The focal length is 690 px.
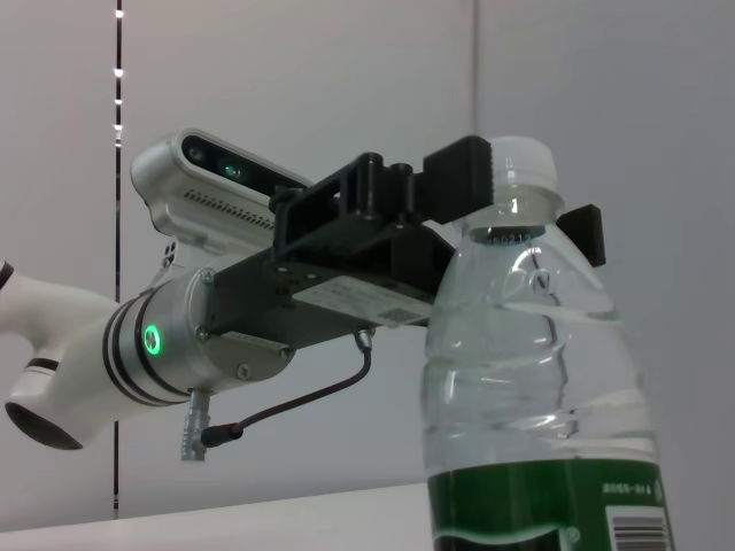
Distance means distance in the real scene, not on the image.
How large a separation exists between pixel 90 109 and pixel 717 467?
2.148ft

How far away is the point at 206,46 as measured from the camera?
0.75 meters

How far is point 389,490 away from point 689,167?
488 mm

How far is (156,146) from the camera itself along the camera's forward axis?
302 millimetres

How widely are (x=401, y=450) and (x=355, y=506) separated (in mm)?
106

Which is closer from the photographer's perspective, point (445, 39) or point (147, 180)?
point (147, 180)

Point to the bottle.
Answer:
[540,392]

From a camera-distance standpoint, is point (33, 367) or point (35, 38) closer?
point (33, 367)

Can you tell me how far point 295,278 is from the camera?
0.632ft

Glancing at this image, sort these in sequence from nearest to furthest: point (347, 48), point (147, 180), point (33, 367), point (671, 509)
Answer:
point (147, 180) → point (33, 367) → point (671, 509) → point (347, 48)

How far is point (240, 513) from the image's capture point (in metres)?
0.73

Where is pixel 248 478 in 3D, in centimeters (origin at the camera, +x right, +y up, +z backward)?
(-14.1, -22.4, -77.9)

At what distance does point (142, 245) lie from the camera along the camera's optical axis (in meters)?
0.73

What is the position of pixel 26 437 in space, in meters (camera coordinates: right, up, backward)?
(-0.345, -0.160, -0.698)

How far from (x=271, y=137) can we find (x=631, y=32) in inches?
14.95

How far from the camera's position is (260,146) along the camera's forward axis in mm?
771

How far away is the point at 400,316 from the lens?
221 millimetres

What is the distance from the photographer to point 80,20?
27.67 inches
